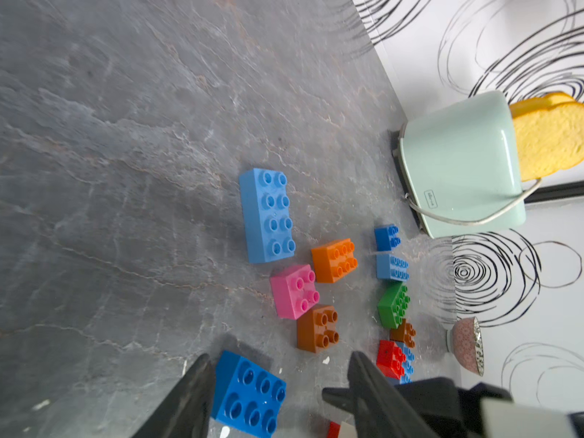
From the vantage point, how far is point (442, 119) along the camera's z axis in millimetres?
436

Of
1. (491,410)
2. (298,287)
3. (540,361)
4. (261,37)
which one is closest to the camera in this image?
(491,410)

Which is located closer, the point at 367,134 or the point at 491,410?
the point at 491,410

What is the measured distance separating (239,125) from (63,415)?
0.606 feet

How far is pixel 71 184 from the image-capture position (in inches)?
4.30

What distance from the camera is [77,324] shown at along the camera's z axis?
0.104 metres

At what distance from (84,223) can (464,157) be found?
492mm

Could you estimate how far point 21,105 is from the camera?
0.329 ft

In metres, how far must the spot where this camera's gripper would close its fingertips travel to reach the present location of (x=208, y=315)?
0.075

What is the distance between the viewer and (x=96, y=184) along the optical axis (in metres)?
0.117

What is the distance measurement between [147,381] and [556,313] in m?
0.903

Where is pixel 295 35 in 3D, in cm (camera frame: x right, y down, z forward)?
(0.3, -19.0, 27.4)

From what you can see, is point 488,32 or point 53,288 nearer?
point 53,288

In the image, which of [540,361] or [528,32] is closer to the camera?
[528,32]

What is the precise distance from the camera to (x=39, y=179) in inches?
4.00

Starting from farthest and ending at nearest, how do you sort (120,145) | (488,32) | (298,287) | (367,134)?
(488,32)
(367,134)
(298,287)
(120,145)

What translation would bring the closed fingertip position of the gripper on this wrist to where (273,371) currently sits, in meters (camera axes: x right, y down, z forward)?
(-0.010, 0.058, 0.090)

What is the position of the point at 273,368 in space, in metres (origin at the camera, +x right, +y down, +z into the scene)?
(-0.015, 0.107, 0.185)

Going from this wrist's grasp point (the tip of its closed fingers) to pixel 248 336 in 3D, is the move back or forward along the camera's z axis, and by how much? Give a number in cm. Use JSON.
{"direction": "forward", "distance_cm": 7.8}

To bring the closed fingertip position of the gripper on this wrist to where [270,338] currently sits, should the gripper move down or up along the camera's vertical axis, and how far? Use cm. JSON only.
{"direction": "down", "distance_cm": 3.5}

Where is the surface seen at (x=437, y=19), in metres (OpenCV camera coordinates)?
(0.265, -0.343, 0.468)

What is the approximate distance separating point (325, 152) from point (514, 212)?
361mm

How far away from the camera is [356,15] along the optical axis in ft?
1.411

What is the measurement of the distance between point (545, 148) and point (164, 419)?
1.806ft

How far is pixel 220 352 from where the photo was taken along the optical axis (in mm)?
155

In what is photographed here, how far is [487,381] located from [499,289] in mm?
231

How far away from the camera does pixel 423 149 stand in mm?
435
